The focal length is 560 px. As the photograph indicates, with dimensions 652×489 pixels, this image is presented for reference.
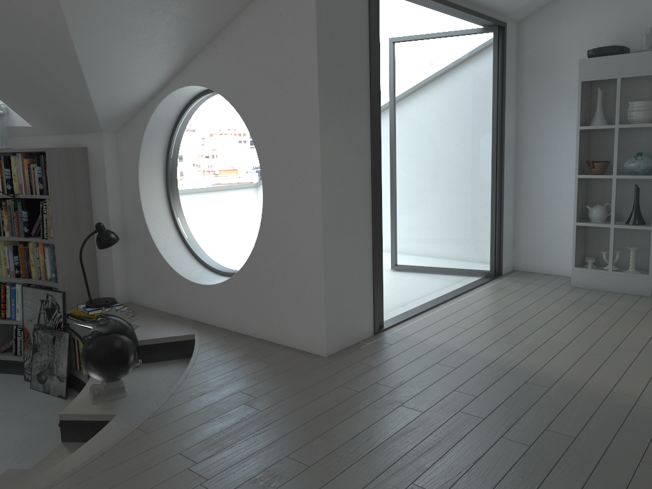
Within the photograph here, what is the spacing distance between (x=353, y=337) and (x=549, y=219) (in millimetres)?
2800

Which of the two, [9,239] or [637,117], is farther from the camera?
[637,117]

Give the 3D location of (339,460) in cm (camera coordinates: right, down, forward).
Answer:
(6, 98, 237)

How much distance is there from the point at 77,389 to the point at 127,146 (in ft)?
6.88

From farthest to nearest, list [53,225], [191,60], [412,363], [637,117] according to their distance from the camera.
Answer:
1. [637,117]
2. [53,225]
3. [191,60]
4. [412,363]

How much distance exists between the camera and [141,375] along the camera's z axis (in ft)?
12.3

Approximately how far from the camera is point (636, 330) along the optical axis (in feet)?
12.7

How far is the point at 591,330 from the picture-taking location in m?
3.91

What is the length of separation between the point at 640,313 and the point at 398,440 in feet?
8.84

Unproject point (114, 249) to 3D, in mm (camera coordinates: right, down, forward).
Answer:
(-1808, 185, 4821)

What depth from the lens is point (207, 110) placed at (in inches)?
1247

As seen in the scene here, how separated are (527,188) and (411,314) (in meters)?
2.15

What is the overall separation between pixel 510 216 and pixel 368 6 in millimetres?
2885

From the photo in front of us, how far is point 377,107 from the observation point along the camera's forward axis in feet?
12.5

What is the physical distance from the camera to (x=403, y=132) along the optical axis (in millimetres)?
26947

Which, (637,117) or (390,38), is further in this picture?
(637,117)

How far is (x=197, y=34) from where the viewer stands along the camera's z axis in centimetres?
372

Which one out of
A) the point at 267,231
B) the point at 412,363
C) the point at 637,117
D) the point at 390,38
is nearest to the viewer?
the point at 412,363

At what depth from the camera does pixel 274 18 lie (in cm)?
346

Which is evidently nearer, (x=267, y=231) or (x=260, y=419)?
(x=260, y=419)

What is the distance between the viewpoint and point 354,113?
359 cm

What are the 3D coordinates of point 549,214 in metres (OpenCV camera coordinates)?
(2.18, -0.12, 5.52)

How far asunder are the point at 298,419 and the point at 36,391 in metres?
3.17
